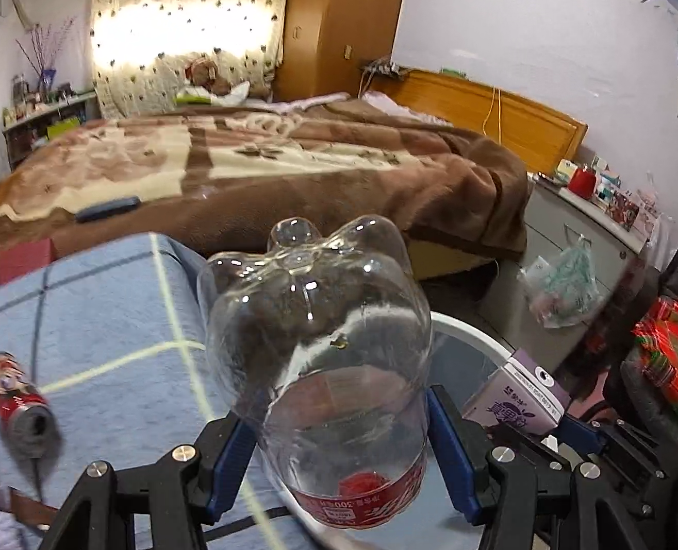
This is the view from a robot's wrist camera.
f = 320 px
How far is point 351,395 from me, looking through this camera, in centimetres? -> 7.9
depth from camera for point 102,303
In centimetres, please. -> 25.9
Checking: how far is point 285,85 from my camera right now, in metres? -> 2.091
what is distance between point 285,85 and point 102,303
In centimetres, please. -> 235.7
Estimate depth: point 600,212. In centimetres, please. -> 67.8
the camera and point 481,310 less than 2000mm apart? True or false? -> True
